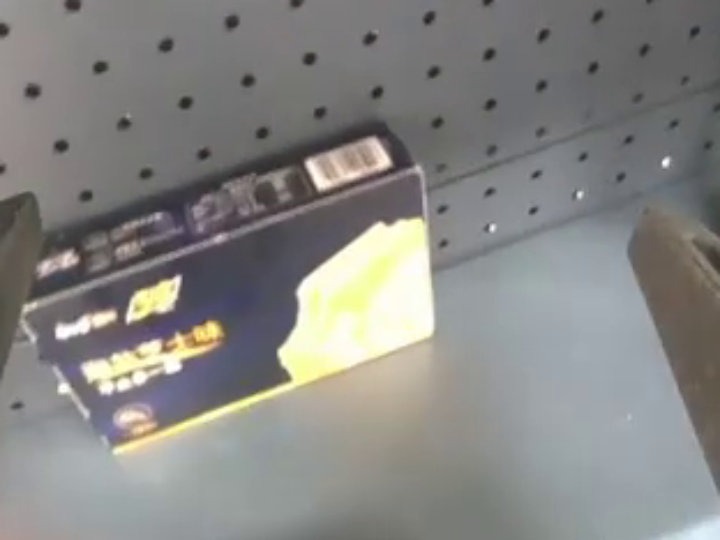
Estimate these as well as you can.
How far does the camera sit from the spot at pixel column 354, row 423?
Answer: 35.9 centimeters
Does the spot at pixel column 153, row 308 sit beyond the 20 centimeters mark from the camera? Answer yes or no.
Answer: yes
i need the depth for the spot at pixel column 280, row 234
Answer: 30.4 centimeters
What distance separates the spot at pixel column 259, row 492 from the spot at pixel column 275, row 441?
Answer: 2.5 centimeters
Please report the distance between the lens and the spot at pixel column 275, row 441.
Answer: 35.3 centimeters
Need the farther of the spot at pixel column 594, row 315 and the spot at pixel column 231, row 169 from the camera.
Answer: the spot at pixel column 594, row 315
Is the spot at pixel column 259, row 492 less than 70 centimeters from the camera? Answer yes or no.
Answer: yes
